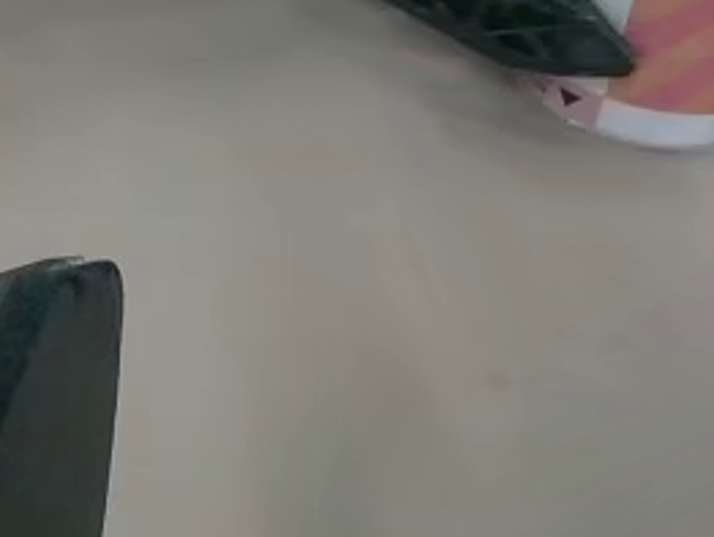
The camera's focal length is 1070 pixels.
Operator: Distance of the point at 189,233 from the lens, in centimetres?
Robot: I'd estimate 21.8 cm.
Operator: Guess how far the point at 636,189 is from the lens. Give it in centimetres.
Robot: 25.0 cm, roughly.
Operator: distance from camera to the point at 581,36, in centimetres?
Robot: Looks like 24.8 cm.
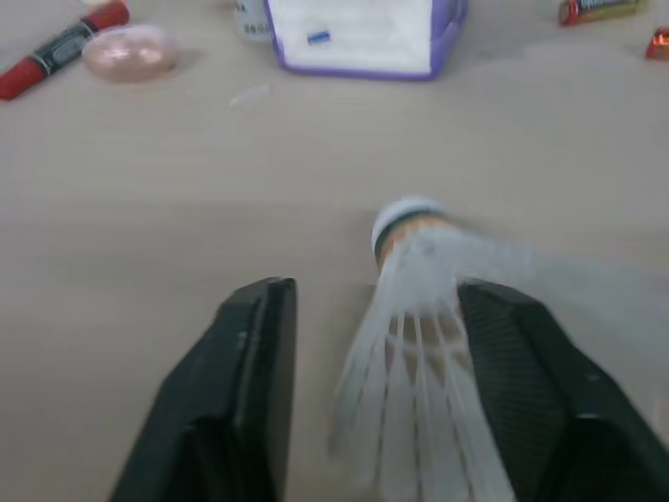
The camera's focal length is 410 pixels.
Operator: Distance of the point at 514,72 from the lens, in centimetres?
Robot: I'd estimate 21.4 cm.
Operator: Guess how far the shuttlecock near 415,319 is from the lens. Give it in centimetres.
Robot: 12.3 cm, roughly.
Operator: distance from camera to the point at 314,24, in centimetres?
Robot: Looks like 21.4 cm.
